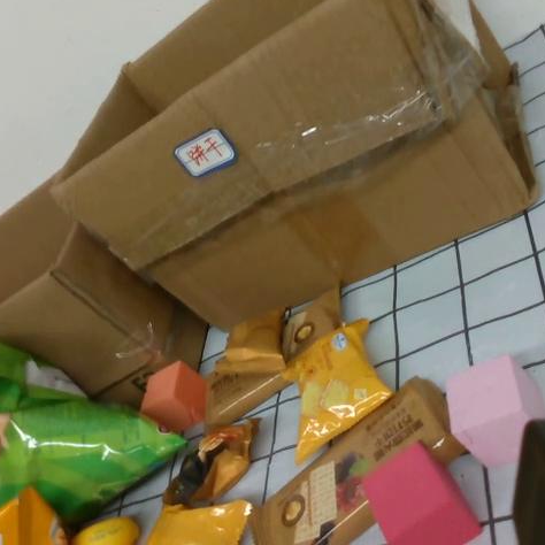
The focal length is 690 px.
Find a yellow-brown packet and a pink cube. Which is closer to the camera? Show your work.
Yellow-brown packet: pixel (319, 320), depth ≈ 48.9 cm
Pink cube: pixel (494, 398), depth ≈ 33.4 cm
Compare the depths: 33.4 < 48.9
Closer: pink cube
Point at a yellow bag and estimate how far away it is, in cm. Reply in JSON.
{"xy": [342, 389], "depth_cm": 41.8}
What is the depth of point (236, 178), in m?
0.444
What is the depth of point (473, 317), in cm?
42.4
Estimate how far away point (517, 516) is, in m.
0.118
